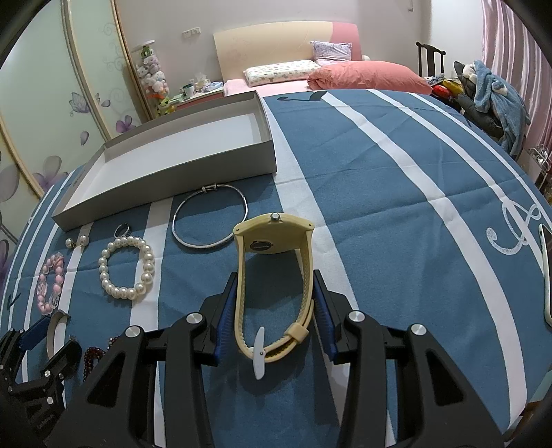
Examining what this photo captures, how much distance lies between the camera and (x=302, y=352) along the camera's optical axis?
10.1cm

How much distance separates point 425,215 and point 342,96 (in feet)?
1.007

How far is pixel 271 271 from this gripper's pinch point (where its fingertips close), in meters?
0.010

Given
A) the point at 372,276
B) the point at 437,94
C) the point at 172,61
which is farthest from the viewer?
the point at 172,61

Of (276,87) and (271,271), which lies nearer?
(271,271)

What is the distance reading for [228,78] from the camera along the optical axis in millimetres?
1689

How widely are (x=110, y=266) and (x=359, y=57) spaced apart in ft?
8.316

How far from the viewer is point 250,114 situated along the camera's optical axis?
1.007 feet

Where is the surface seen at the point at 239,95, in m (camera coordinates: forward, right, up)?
(0.307, -0.060, 0.214)

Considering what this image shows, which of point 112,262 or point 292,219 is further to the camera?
point 112,262

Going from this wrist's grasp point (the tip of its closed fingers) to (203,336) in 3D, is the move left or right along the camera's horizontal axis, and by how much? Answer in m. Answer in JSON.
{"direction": "left", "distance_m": 0.028}

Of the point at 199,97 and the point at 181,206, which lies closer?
the point at 181,206

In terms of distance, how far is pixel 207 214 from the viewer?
0.176 meters

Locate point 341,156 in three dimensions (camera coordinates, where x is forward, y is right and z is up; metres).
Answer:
(0.207, 0.068, 0.070)

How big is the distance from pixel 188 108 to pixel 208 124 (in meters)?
0.054

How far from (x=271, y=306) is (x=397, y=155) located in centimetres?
20.3

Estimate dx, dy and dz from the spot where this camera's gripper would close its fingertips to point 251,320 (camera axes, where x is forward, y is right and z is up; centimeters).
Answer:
(-1.3, -1.6, -2.0)

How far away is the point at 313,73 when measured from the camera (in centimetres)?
113.9

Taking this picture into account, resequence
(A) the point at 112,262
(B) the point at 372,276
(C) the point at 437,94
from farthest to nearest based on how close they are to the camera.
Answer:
(C) the point at 437,94, (A) the point at 112,262, (B) the point at 372,276

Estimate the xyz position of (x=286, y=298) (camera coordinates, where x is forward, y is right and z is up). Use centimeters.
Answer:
(12.3, 0.6, -4.5)

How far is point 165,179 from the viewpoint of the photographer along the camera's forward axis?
17.9 cm

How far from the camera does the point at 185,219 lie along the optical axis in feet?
0.578

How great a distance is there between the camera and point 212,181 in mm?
193

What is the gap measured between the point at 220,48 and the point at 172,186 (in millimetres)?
2081

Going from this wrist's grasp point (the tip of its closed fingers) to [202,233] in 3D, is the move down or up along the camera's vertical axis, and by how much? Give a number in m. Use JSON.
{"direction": "up", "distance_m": 0.029}

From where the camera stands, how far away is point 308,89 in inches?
49.89

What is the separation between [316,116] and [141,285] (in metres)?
0.299
